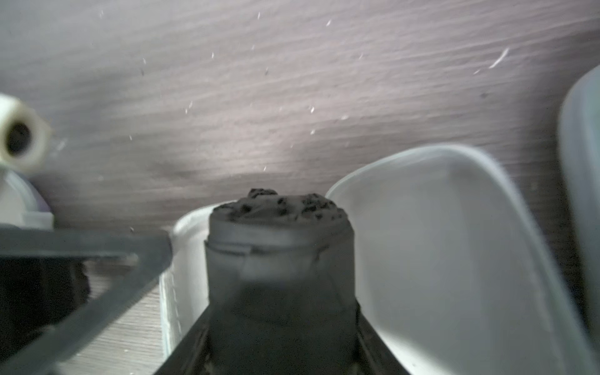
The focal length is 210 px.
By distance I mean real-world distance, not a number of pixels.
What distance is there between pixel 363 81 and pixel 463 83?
0.056 metres

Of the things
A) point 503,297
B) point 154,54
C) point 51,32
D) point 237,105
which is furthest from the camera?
point 51,32

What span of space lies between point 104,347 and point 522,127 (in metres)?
0.317

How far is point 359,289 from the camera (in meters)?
0.126

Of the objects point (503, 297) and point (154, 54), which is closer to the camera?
point (503, 297)

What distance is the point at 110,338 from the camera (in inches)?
6.55

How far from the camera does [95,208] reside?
18.1cm

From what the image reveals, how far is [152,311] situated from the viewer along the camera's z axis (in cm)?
15.9

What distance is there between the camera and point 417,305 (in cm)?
11.8

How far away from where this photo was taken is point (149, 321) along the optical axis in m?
0.159

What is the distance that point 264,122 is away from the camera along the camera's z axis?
5.93 inches

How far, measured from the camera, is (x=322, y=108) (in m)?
0.142

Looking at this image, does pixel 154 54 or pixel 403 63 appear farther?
pixel 154 54

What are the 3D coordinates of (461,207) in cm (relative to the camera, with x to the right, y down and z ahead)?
(9.7, 0.9, 11.7)

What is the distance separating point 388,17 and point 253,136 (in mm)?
116

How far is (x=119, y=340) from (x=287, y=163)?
18.4 centimetres

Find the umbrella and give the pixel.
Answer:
[279,247]

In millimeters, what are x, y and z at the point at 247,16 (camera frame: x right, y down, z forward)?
(-32, -125, 163)
